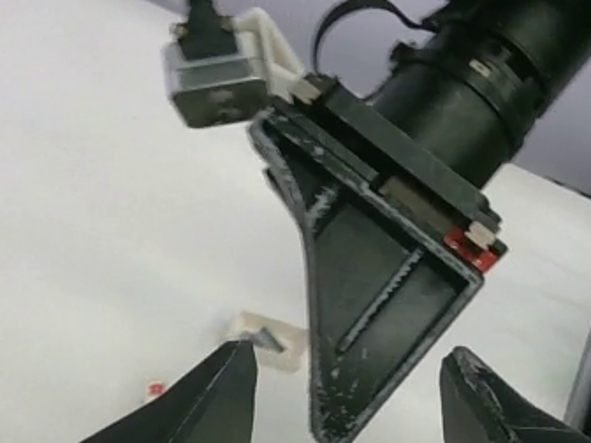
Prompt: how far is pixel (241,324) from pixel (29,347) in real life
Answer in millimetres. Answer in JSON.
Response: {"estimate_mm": 144}

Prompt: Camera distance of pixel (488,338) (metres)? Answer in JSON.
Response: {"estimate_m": 0.53}

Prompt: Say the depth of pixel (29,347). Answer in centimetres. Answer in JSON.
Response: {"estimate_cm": 46}

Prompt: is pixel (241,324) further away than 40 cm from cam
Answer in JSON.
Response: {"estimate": true}

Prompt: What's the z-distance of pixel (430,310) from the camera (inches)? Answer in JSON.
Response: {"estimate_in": 9}

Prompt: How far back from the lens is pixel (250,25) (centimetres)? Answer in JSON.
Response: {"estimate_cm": 28}

